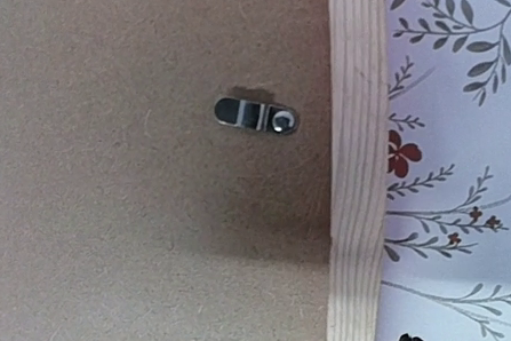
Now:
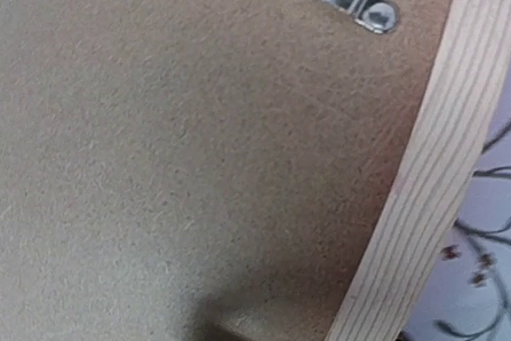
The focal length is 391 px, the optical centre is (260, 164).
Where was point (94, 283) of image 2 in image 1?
out of view
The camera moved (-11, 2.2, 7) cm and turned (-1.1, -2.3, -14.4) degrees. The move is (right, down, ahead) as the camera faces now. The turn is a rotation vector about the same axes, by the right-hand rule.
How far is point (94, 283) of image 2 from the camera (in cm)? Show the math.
Same point in image 1: out of view, so can't triangulate
Depth by eye ~ 12.1 cm
